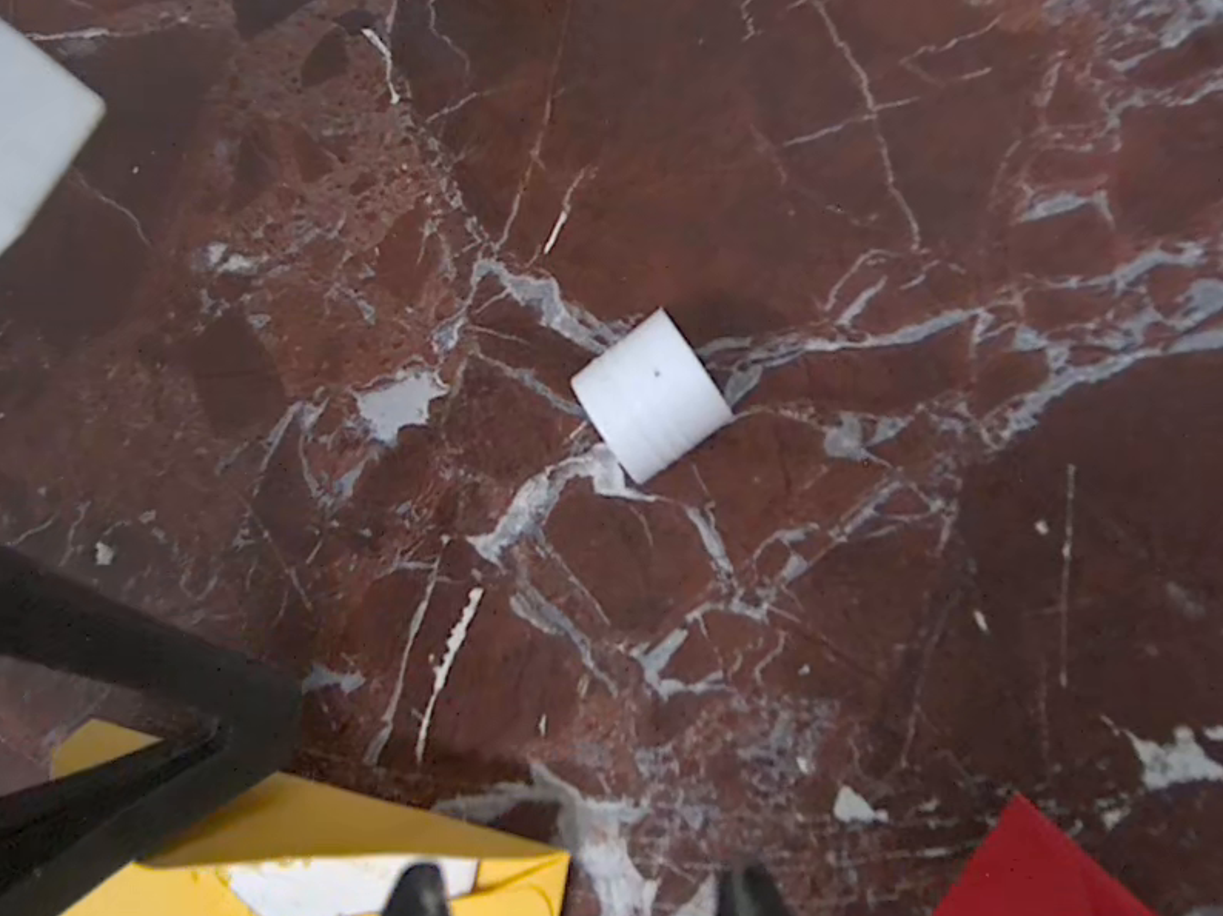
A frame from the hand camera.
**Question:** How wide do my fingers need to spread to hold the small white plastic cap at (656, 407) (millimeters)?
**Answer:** 22 mm

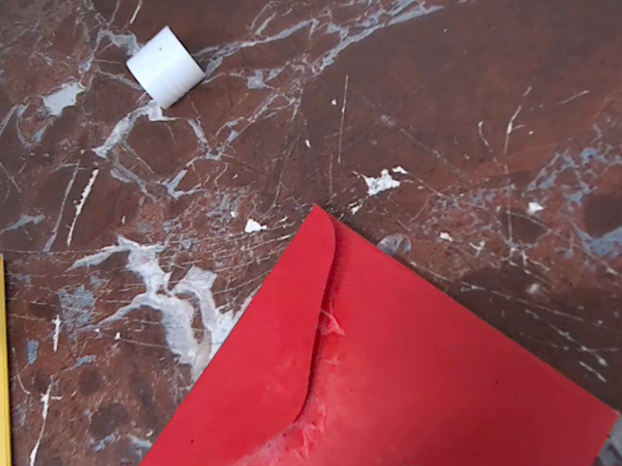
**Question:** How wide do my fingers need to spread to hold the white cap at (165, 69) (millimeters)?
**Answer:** 22 mm

